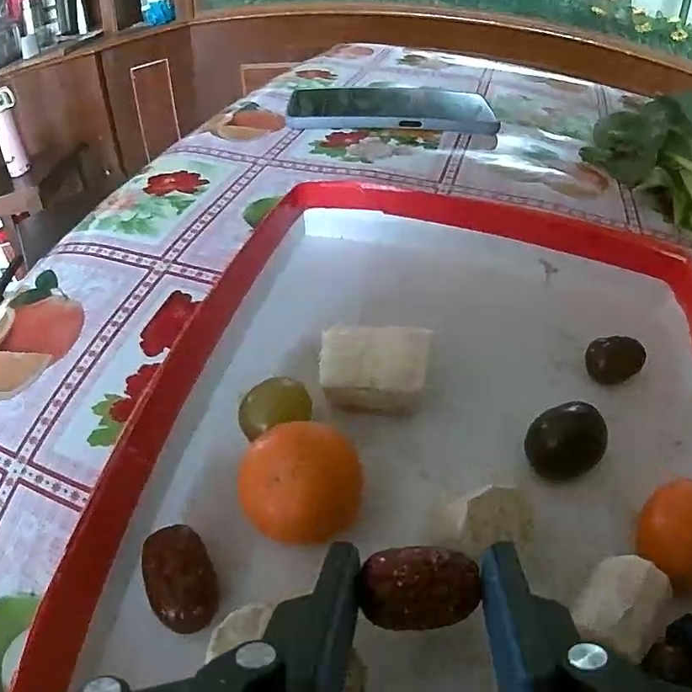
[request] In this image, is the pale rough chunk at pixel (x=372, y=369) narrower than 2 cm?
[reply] no
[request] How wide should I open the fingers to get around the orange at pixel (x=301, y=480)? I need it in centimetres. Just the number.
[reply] 3.5
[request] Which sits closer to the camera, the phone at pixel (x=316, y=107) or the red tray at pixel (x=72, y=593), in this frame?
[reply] red tray
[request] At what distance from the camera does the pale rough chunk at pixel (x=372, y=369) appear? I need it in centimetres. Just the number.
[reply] 16.6
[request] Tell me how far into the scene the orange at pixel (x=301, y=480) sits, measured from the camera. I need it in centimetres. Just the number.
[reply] 13.4
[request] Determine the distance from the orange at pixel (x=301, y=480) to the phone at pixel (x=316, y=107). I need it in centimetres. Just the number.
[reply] 33.4
